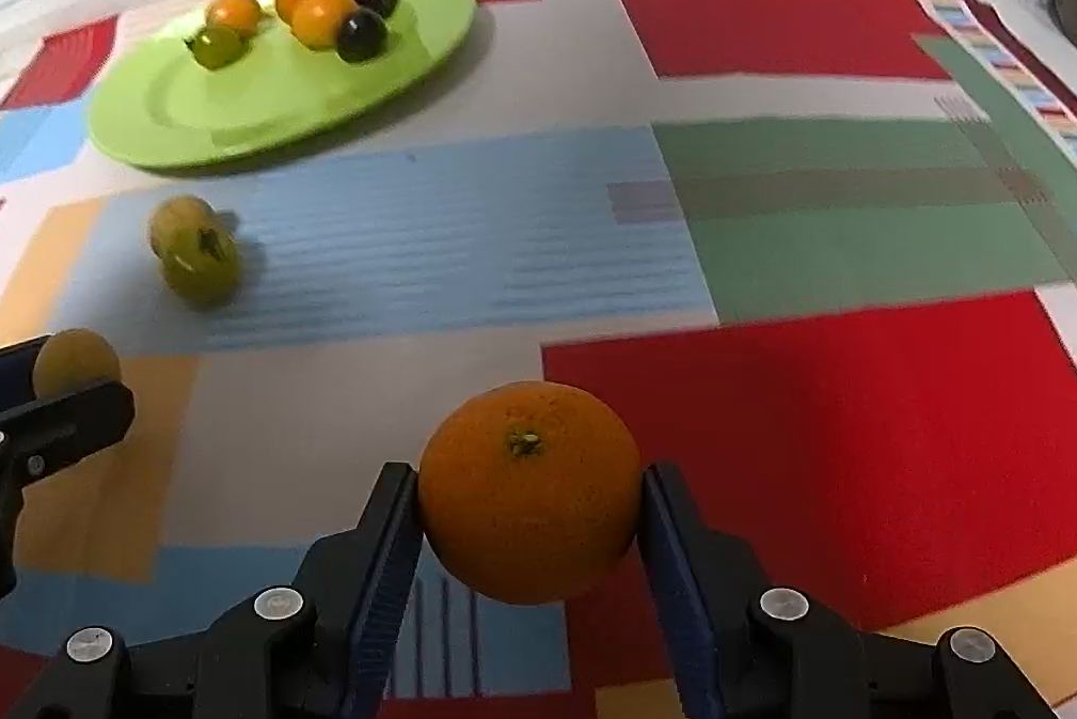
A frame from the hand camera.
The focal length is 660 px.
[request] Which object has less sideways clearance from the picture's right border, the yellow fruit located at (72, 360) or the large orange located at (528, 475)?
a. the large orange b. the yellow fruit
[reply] a.
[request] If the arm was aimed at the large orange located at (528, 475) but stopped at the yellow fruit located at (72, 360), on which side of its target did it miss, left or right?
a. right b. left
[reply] b.
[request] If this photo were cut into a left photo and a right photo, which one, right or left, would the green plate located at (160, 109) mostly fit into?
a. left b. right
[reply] a.
